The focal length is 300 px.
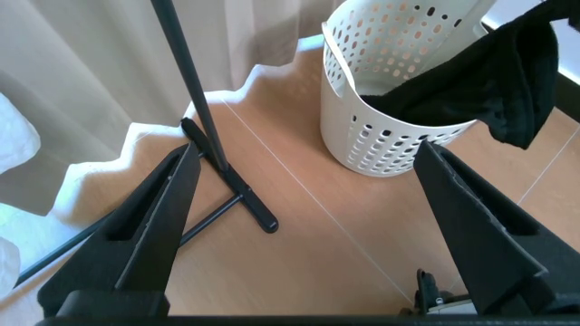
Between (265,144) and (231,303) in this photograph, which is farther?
(265,144)

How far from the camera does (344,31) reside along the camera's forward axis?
2.282 ft

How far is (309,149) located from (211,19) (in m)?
0.400

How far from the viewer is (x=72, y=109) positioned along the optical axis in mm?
582

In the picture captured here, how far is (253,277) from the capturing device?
0.673m

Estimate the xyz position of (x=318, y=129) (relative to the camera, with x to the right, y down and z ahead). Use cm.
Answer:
(9.3, -9.0, 85.3)

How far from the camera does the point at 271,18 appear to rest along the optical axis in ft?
2.498

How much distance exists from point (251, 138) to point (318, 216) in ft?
0.938

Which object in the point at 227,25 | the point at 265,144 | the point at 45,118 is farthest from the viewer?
the point at 265,144

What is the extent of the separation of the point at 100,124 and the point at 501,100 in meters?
0.808

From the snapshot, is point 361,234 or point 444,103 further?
point 361,234

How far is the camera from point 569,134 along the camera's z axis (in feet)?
2.887

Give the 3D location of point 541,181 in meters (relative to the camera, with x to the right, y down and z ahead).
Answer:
(0.704, 0.057, 0.807)

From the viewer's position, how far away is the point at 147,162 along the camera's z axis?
79.2cm

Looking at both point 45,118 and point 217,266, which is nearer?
point 45,118

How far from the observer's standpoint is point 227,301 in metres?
0.649

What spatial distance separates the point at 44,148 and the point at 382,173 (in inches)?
30.10

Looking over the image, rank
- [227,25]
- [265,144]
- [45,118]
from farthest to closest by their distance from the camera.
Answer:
[265,144] > [227,25] > [45,118]

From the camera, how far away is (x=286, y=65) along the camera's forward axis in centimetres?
95.7

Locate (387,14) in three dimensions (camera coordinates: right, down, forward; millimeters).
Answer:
(245, -356, 713)

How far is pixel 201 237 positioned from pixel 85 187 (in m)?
0.334

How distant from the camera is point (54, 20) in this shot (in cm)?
50.3

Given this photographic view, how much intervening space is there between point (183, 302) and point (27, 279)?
35.9 cm
